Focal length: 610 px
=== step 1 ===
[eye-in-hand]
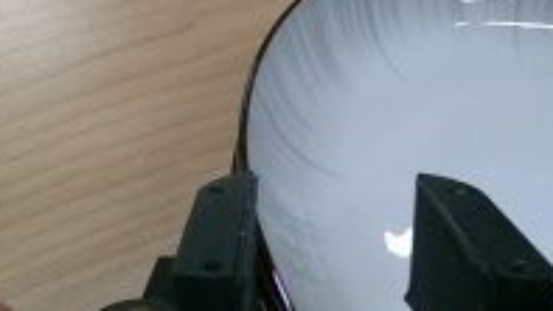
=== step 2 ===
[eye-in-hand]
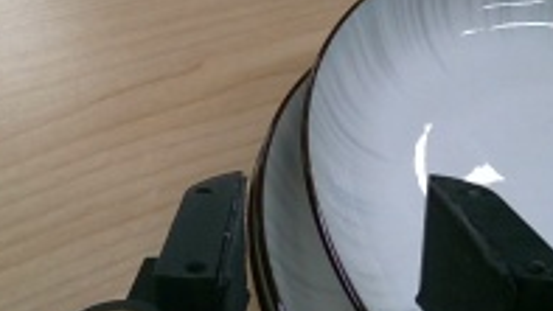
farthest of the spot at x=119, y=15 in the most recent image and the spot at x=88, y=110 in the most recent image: the spot at x=119, y=15 in the most recent image
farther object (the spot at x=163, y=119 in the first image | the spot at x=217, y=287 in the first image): the spot at x=163, y=119 in the first image
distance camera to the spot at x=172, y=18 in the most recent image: 253mm
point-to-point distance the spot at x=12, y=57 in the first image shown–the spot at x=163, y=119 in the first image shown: 55mm
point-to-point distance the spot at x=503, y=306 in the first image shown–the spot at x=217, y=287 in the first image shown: 34mm
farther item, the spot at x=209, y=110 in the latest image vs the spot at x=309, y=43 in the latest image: the spot at x=309, y=43 in the latest image
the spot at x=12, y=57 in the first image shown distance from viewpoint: 201mm
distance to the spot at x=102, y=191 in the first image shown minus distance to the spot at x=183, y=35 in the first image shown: -48mm
